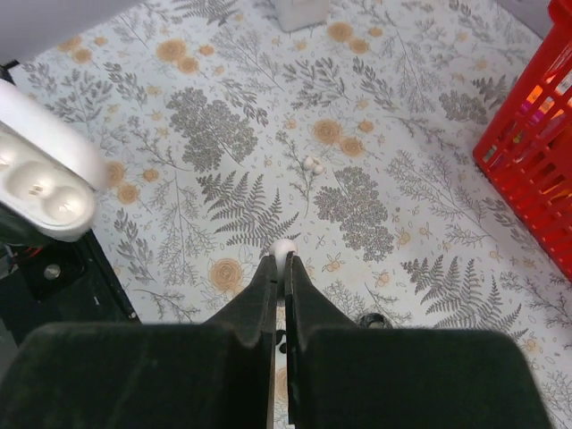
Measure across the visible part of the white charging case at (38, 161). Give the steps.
Real size ≈ 3.8 cm
Opposite edges: (6, 206), (66, 124)
Size in pixels = √((66 − 6)² + (206 − 124)²) = 102 px
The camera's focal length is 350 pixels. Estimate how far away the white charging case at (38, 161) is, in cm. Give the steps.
Depth = focal length × real size / size in pixels = 350 × 3.8 / 102 = 13.0 cm
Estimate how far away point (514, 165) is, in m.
0.398
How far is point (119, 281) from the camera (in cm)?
43.6
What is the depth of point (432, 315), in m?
0.410
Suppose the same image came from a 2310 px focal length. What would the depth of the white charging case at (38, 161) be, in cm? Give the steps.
Depth = focal length × real size / size in pixels = 2310 × 3.8 / 102 = 86.1 cm
